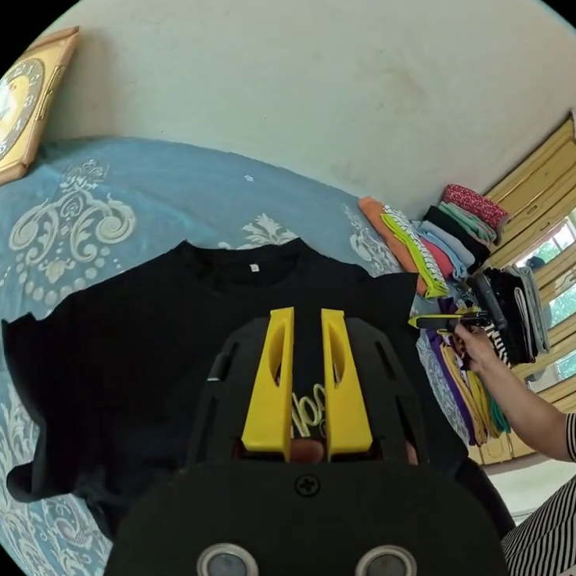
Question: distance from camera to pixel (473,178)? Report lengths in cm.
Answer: about 105.2cm

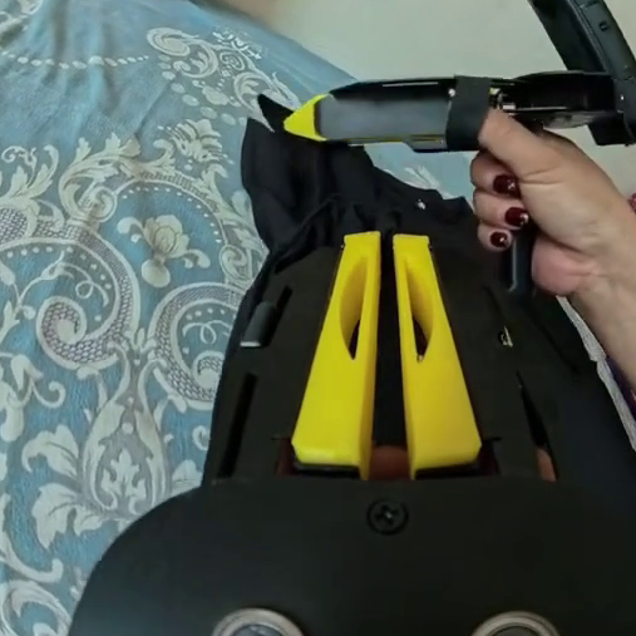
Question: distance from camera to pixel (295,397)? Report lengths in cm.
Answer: about 7.7cm

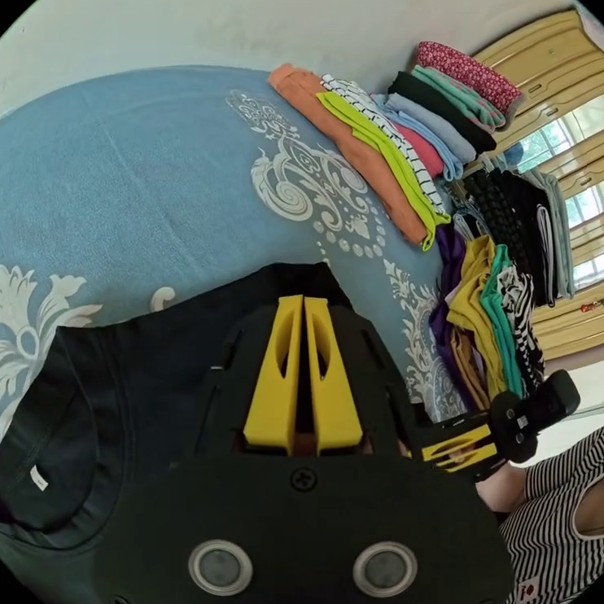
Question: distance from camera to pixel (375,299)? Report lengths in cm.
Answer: about 31.7cm

